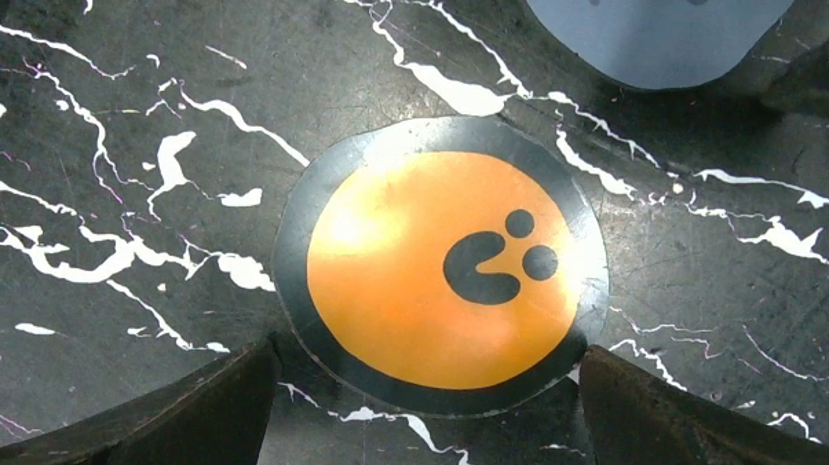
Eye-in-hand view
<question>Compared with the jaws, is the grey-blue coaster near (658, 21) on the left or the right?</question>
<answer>Right</answer>
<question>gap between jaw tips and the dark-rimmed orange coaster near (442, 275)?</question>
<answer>2.2 cm</answer>
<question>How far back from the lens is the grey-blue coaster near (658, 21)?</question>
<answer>13.9 cm</answer>
